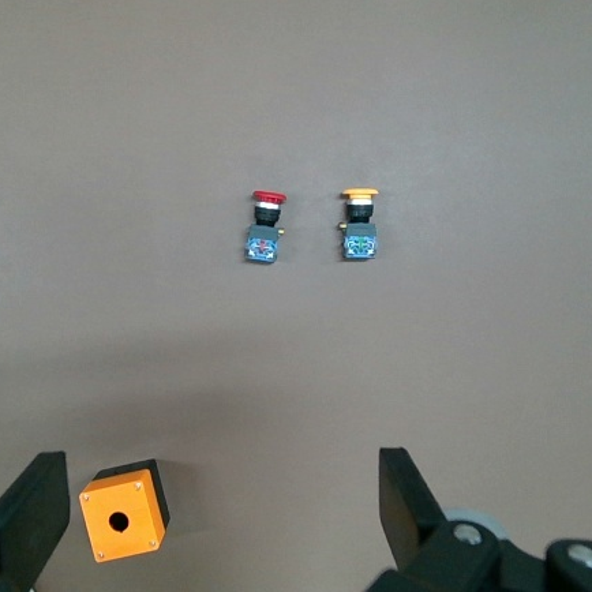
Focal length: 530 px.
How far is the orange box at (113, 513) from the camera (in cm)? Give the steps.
Real size ≈ 8.7 cm
Opposite edges: (84, 521), (165, 501)
Size in the image = √((165 − 84)² + (521 − 501)²) = 83 px
Distance = focal length × real size ÷ size in the image = 530 × 8.7 ÷ 83 = 55.6 cm
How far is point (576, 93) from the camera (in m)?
0.590
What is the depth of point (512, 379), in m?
0.603
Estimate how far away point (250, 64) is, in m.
0.602
